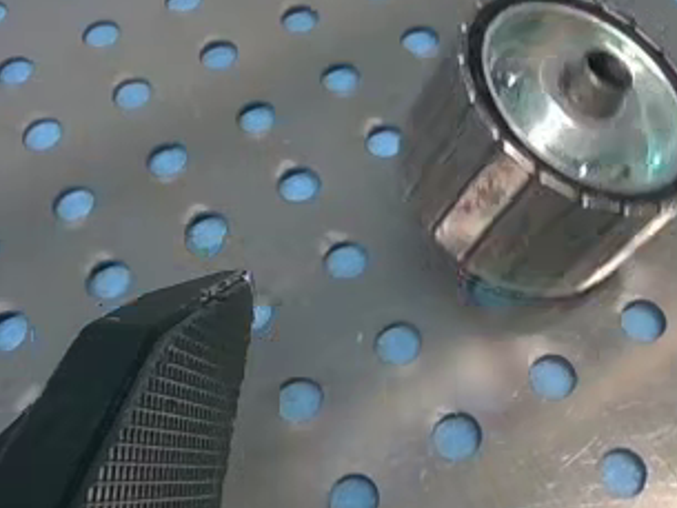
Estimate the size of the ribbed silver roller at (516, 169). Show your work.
Actual size ≈ 4.0 cm
Opposite edges: (440, 246), (647, 39)
Apparent size = √((647 − 440)² + (246 − 39)²) = 293 px
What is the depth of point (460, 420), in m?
0.121
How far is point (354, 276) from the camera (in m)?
0.131
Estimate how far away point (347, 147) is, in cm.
14.4
